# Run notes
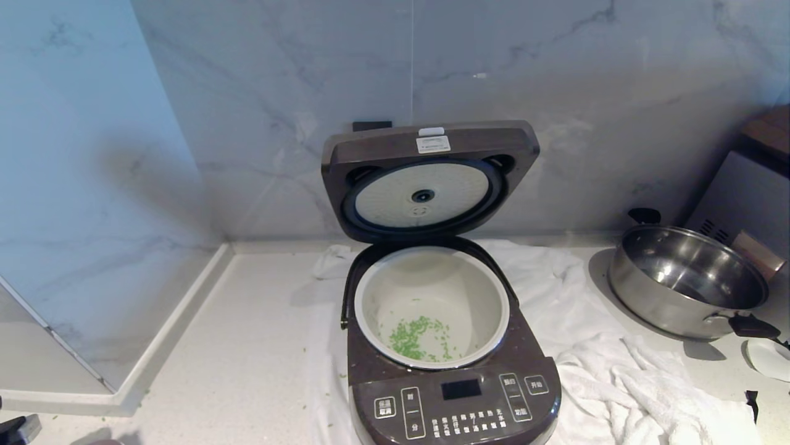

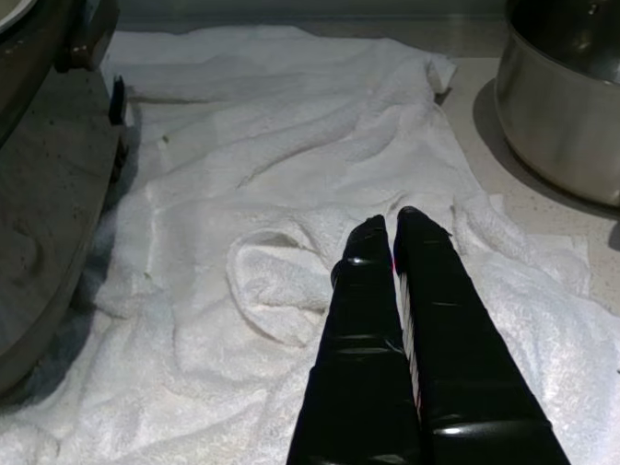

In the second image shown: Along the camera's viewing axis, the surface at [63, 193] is 34.2 cm out.
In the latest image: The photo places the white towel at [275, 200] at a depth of 46.5 cm.
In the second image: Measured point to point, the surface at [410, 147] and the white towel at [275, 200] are 13.6 cm apart.
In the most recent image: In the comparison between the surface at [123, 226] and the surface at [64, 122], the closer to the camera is the surface at [64, 122].
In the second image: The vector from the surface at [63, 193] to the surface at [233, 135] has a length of 20.7 cm.
